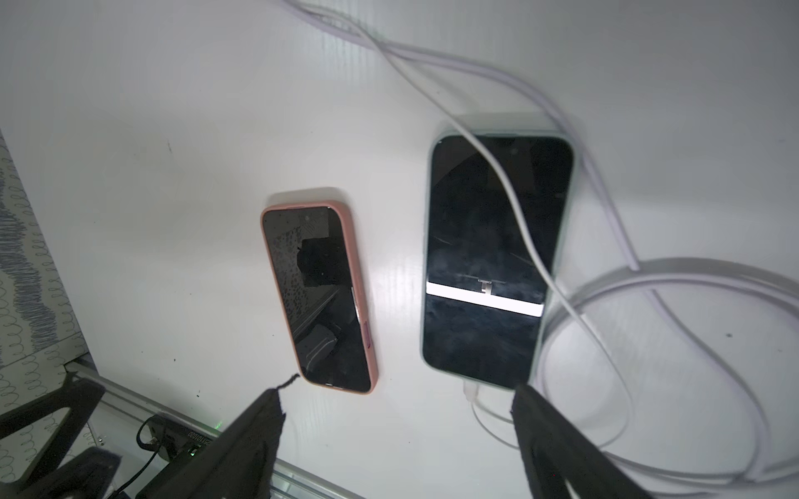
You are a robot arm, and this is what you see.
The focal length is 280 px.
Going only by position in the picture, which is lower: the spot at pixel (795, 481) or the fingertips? the spot at pixel (795, 481)
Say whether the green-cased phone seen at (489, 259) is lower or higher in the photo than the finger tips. higher
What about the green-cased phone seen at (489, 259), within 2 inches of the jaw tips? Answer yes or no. no
